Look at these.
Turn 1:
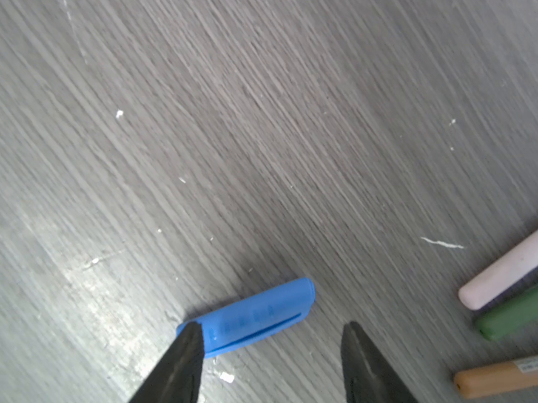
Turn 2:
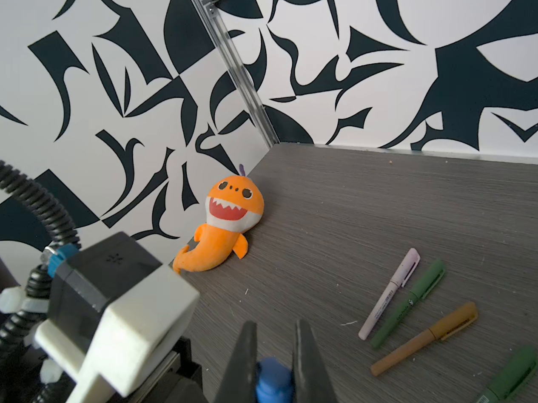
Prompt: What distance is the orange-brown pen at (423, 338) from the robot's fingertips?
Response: 314 mm

